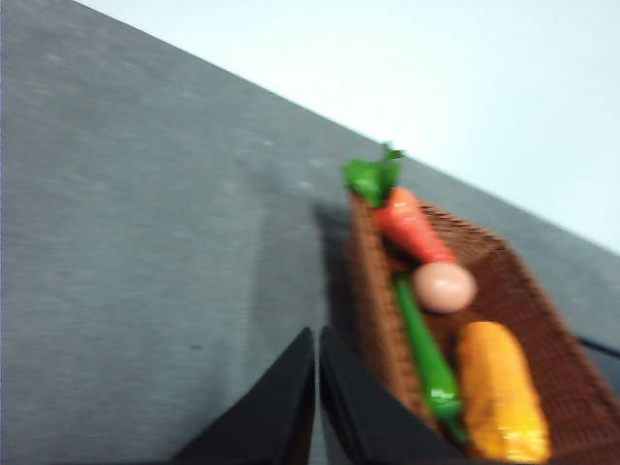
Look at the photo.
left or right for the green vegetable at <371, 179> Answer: right
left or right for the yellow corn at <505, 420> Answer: right
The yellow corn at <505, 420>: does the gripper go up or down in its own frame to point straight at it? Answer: down
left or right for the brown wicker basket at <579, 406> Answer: right
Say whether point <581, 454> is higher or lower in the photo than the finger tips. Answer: lower
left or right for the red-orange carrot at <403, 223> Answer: right
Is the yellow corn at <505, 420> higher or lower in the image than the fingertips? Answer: lower
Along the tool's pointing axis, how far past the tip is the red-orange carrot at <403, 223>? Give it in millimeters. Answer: 259
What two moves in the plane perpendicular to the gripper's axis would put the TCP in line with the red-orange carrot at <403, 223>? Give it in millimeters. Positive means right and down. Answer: (74, 56)
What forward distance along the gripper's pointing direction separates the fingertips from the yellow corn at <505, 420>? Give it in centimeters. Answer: 9.4
